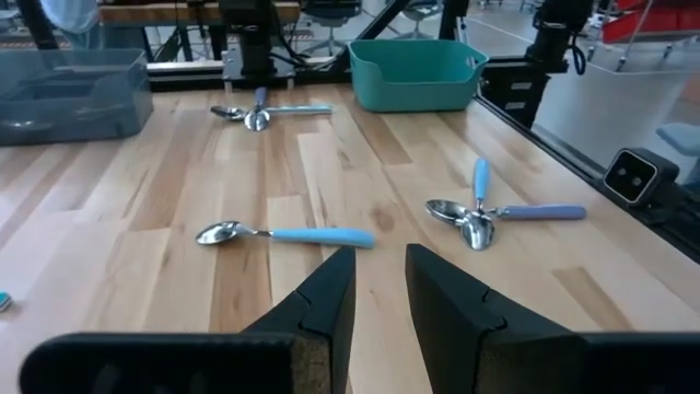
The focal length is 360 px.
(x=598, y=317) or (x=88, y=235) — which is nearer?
(x=598, y=317)

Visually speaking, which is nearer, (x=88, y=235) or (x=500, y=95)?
(x=88, y=235)

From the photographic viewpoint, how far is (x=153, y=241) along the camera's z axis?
12.32 inches

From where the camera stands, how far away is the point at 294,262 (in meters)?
0.30

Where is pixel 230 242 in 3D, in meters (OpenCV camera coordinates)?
(-0.108, 0.038, 0.314)

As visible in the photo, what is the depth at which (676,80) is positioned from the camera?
3.35 metres

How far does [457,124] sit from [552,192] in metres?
0.19

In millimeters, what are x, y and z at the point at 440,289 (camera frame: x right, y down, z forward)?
(19, 19, 76)

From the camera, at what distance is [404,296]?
271 mm

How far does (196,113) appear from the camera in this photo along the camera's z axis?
21.34 inches

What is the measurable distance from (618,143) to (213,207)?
2703mm

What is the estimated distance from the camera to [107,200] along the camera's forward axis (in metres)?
0.36

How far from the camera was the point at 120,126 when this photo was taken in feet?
1.51

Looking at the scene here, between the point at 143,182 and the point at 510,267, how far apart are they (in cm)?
38.2

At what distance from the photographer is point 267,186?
1.267 feet

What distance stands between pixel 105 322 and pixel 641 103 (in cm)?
374.0

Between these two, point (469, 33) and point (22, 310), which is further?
point (469, 33)

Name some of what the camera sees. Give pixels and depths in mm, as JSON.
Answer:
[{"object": "green bin", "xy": [416, 70], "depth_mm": 637}, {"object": "light-blue spoon", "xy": [286, 232], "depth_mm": 314}]
